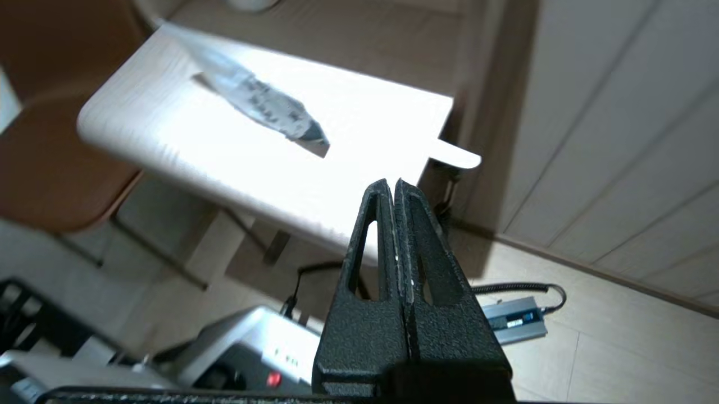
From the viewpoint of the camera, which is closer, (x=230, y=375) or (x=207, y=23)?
(x=207, y=23)

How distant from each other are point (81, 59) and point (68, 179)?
29.8 centimetres

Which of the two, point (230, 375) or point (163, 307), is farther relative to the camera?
point (163, 307)

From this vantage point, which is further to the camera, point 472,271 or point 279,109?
point 472,271

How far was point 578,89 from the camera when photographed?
1.719 ft

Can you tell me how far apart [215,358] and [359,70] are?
686 millimetres

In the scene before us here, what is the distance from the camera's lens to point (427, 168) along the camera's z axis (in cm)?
41.4

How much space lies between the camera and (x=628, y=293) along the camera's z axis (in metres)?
1.029

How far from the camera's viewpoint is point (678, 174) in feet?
2.040

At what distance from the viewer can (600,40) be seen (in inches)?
17.75

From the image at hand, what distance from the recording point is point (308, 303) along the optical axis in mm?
1141

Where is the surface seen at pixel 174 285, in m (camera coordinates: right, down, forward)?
(-0.656, 0.301, 1.253)

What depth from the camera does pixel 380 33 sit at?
519 millimetres

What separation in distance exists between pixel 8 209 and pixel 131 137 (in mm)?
624

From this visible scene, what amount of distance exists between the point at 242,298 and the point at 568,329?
0.998 m

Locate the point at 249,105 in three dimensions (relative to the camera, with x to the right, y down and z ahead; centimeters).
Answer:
(-14.5, -12.2, 46.6)

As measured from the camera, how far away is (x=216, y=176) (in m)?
0.437
